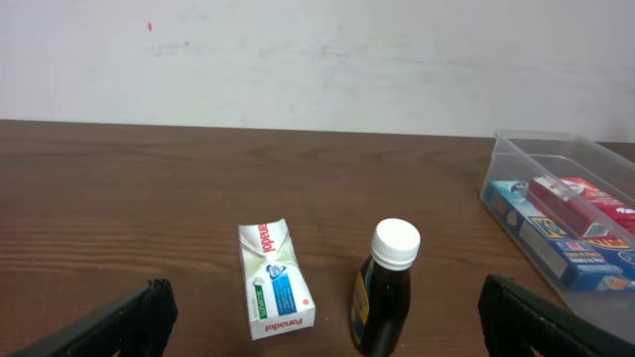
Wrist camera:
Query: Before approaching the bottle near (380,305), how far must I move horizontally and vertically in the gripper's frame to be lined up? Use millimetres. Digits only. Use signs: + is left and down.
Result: -42, 103
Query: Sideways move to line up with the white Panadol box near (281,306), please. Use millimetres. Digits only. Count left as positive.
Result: 29
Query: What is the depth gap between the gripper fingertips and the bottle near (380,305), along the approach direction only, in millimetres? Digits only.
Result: 89
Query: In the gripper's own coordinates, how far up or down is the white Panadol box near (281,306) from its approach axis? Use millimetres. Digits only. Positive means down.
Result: 125
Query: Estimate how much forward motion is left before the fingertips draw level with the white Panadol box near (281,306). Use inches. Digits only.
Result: 4.3
